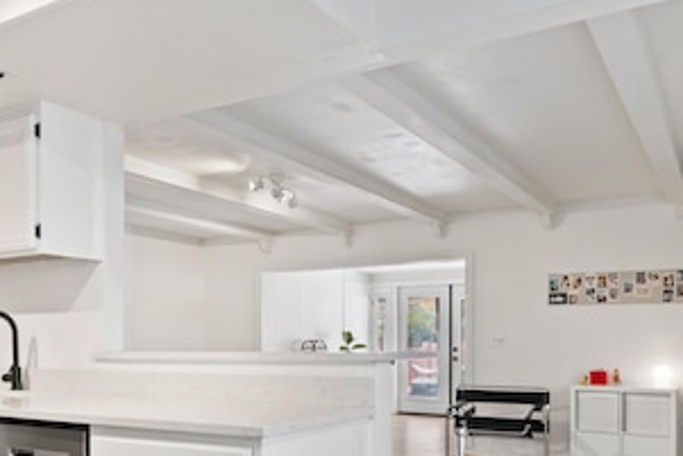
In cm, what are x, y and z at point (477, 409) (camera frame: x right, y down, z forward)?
(134, 182, 726)

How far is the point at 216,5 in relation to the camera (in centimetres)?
226

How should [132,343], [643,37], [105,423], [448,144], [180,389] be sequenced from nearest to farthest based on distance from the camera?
[105,423]
[180,389]
[643,37]
[448,144]
[132,343]

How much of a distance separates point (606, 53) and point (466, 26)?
1.05 meters

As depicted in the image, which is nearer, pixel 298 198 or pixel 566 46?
pixel 566 46

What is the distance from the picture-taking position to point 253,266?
28.8ft

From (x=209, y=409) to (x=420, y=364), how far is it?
9.33 metres

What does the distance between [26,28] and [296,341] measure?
750 cm

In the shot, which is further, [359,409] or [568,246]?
[568,246]

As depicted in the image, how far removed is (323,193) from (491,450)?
2.92 m

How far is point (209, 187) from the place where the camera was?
19.8 feet

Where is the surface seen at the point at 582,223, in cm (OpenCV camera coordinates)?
(215, 0, 698)

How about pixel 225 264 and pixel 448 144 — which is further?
pixel 225 264

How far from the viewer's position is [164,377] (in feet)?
9.10

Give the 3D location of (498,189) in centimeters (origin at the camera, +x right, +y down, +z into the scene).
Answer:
(120, -27, 598)

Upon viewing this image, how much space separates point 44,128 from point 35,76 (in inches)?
12.3

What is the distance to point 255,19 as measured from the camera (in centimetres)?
236

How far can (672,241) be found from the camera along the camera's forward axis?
661 centimetres

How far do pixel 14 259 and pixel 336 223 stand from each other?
190 inches

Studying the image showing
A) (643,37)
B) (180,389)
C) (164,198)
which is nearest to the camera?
(180,389)

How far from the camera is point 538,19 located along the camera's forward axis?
2458mm

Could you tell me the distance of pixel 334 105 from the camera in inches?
163

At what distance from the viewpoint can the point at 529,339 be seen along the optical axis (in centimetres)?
706
